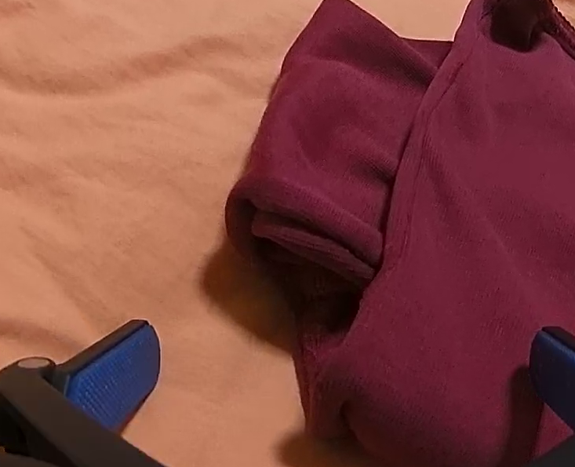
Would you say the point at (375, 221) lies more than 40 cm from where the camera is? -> No.
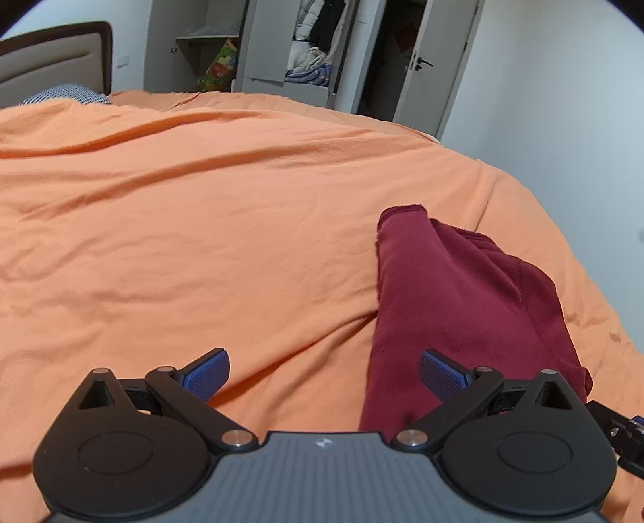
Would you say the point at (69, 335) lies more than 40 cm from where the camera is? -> No.
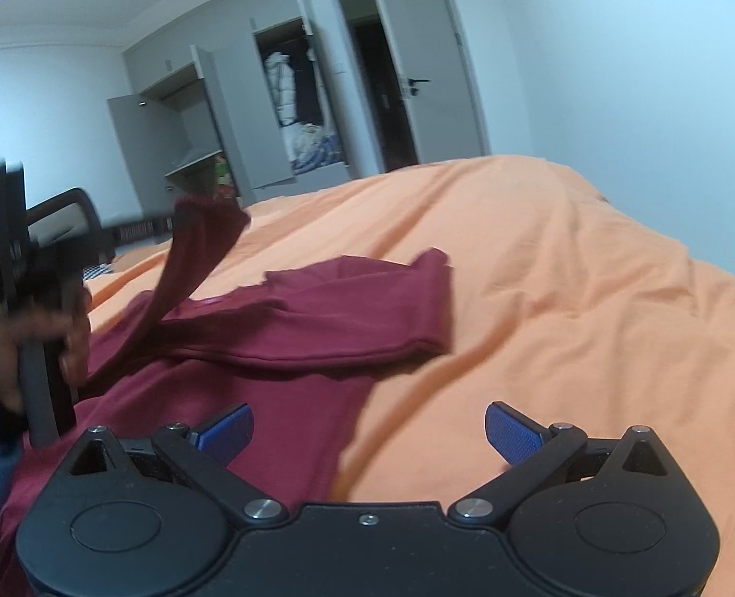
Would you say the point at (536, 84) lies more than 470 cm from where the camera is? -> No.
